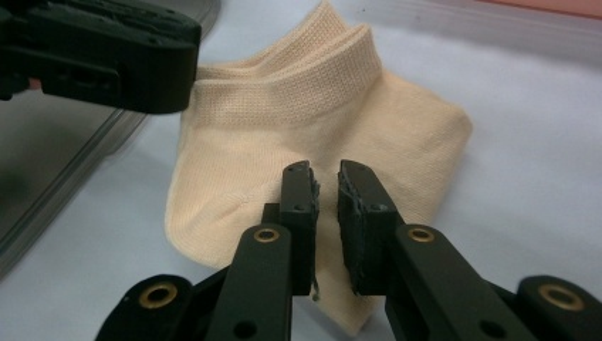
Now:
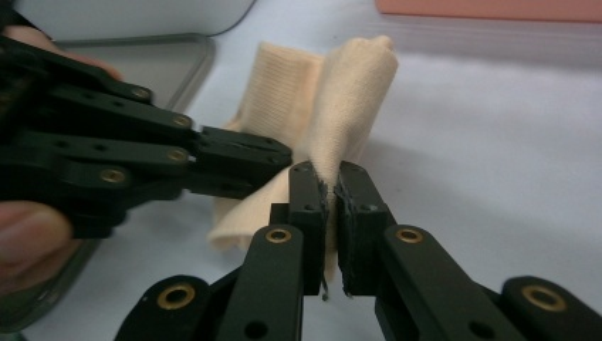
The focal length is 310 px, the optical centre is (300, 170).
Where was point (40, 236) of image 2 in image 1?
moved
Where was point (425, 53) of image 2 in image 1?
[470, 41]
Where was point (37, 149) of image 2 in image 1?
moved
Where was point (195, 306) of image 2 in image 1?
on the gripper
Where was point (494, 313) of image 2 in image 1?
on the gripper
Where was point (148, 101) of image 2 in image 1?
moved
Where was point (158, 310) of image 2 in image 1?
on the gripper
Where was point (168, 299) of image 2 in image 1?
on the gripper
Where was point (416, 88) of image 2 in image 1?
[459, 80]
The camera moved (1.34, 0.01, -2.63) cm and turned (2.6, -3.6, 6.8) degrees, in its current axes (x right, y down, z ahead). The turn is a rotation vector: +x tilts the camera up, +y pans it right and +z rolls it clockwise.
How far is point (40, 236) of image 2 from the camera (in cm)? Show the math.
Same point in image 1: it moved, so can't triangulate
Estimated depth ≈ 8.2 cm
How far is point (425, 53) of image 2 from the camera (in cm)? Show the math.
Same point in image 1: (470, 41)
Lens distortion: small
Corrected for the turn = (470, 41) rotated by (-2.6, 3.6, -6.8) degrees = (476, 32)
Shift in x = 476 - 425 = 51 px
Pixels from centre = 476 - 300 = 176 px
Depth = (focal length · move right - pixels from centre · move ahead) / shift = (310 · 1.34 - 176 · (-2.63)) / 51 = (415.4 - (-462.88)) / 51 = 878.28 / 51 = 17.2 cm
